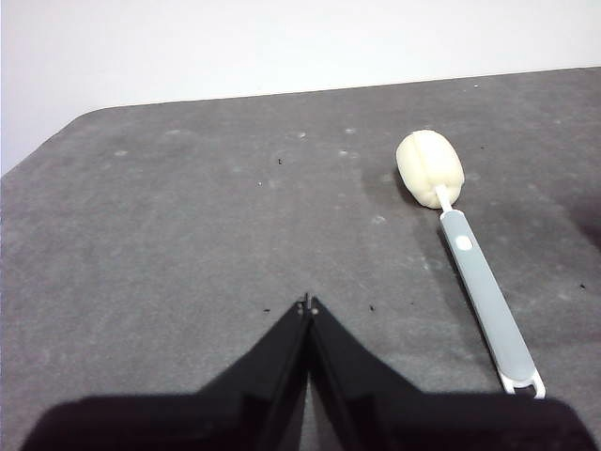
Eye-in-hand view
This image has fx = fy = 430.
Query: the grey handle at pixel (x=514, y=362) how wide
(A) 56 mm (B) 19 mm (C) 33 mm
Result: B
